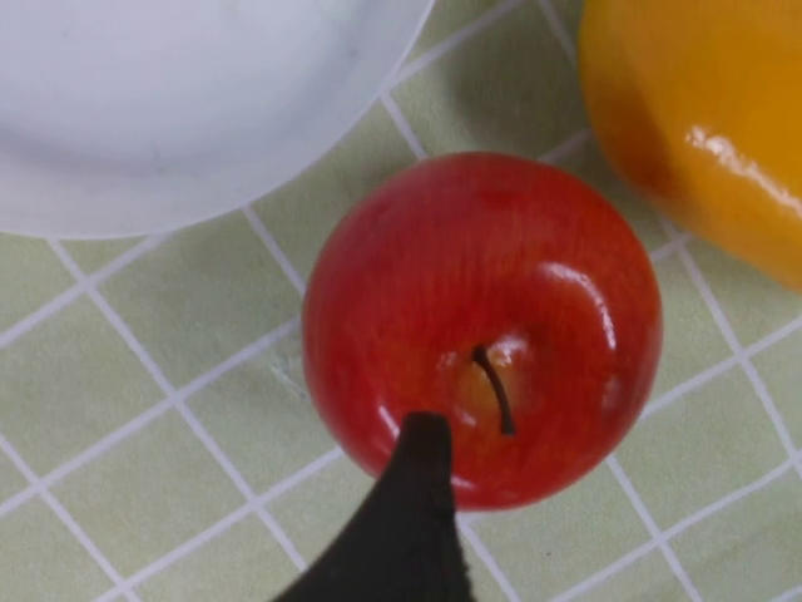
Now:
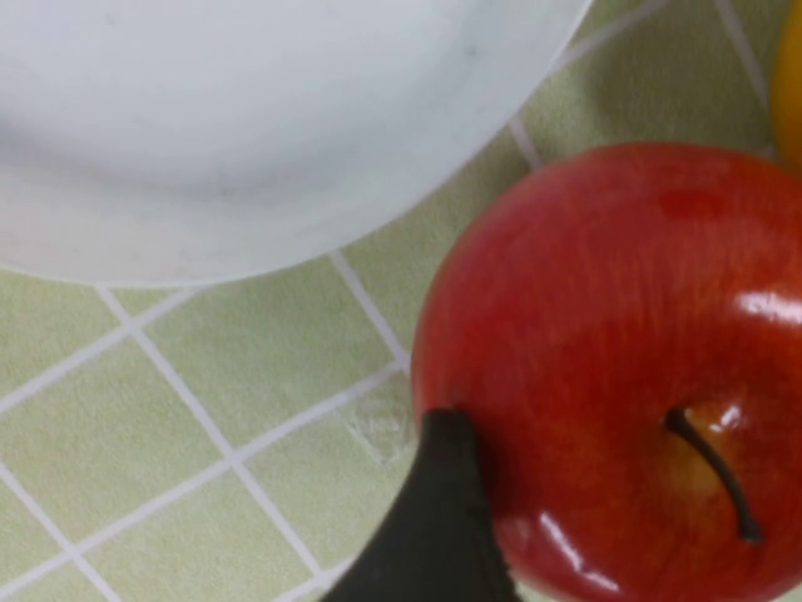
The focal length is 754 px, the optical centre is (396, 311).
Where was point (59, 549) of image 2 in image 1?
[27, 484]
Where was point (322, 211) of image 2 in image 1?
[236, 177]
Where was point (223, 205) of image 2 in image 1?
[158, 177]
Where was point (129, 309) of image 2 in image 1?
[84, 269]
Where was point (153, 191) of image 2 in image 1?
[101, 168]
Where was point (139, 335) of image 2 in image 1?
[93, 292]
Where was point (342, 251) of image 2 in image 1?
[258, 216]
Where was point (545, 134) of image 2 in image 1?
[418, 117]
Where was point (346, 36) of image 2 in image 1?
[253, 42]
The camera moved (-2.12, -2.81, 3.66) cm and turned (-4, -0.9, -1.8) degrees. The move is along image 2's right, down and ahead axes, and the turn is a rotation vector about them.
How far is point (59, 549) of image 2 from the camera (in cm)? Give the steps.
In image 1: (27, 484)
Lens distortion: small
Without the rotation = (27, 484) rotated by (4, 0.9, 1.8) degrees = (42, 417)
Disparity in y = 417 - 549 = -132 px
Pixels from centre = 417 - 311 = 106 px
Depth = (focal length · move down - pixels from centre · move ahead) / disparity = (754 · (-2.81) - 106 · 3.66) / (-132) = (-2118.74 - 387.96) / (-132) = -2506.7 / (-132) = 19.0 cm
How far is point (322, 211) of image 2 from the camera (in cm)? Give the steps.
In image 1: (236, 177)
Lens distortion: small
Without the rotation = (236, 177) rotated by (4, 0.9, 1.8) degrees = (251, 118)
Disparity in y = 118 - 211 = -93 px
Pixels from centre = 118 - 311 = -193 px
Depth = (focal length · move down - pixels from centre · move ahead) / disparity = (754 · (-2.81) - (-193) · 3.66) / (-93) = (-2118.74 - (-706.38)) / (-93) = -1412.36 / (-93) = 15.2 cm
